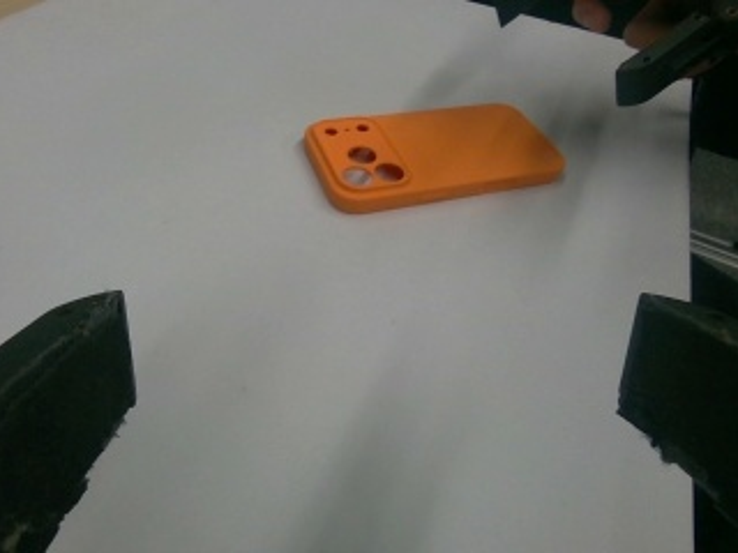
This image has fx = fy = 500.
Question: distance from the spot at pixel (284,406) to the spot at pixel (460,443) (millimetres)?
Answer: 70 mm

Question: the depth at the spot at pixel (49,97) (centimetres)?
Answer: 30.4 cm

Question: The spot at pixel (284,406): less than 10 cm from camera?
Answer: no

